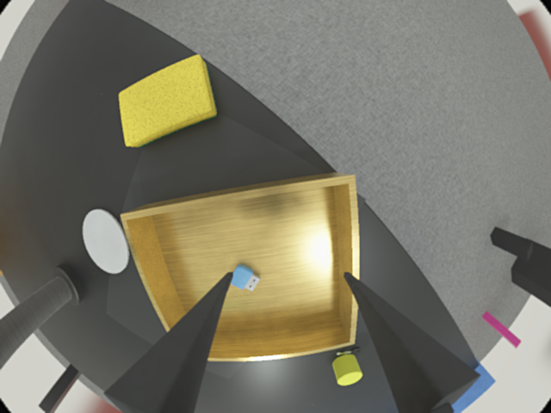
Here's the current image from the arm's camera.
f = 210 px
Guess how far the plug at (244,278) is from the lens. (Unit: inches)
9.6 inches
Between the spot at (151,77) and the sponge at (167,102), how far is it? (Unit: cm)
4.5 centimeters
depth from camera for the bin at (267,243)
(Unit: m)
0.244 meters
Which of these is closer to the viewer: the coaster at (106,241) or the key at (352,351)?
The coaster
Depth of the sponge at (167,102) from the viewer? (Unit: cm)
18.2 centimeters
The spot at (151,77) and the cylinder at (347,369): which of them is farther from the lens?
The cylinder at (347,369)
